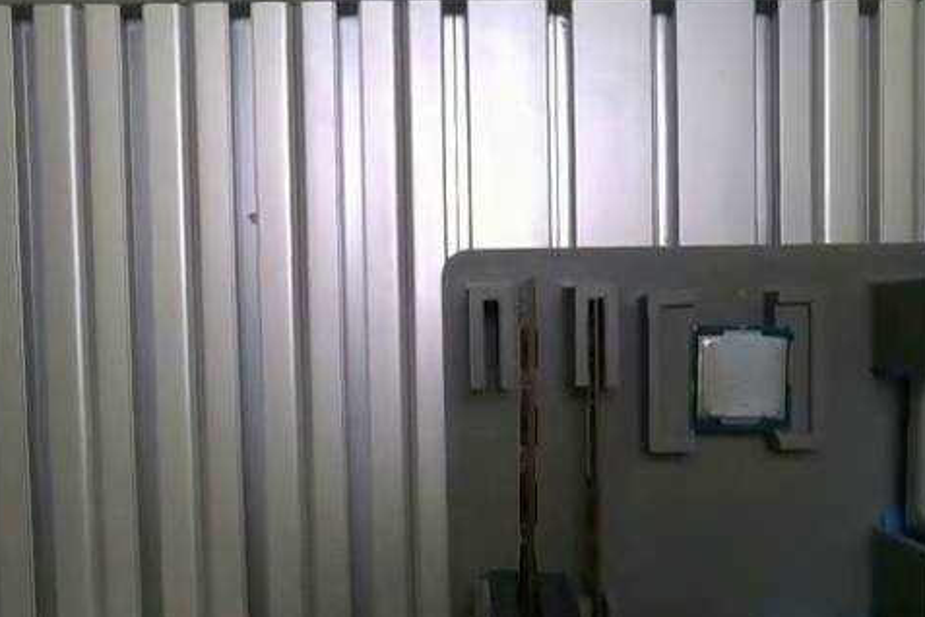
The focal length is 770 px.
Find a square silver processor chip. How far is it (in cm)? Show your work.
Position in the image: (743, 363)
Edges: (742, 328), (742, 425)
Apparent size = 425 - 328 = 97 px
True size ≈ 3.4 cm
Depth = focal length · true size / apparent size = 770 · 3.4 / 97 = 27.0 cm
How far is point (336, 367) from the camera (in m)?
0.285
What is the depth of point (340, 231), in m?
0.284
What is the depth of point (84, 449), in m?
0.284
